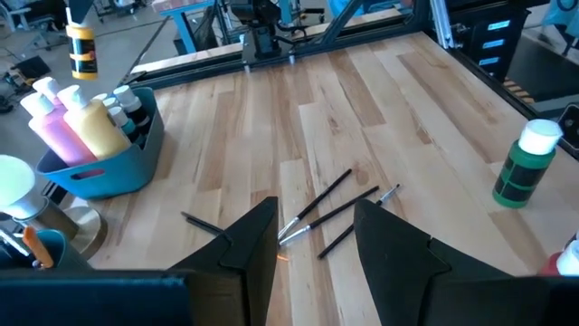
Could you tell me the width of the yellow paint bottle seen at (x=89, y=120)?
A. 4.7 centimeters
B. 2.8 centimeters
A
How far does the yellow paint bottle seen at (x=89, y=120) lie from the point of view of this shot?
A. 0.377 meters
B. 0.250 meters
A
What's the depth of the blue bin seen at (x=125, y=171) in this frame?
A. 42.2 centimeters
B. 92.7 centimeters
A
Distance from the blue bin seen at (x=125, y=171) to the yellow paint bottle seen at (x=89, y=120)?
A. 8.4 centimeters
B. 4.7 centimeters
A
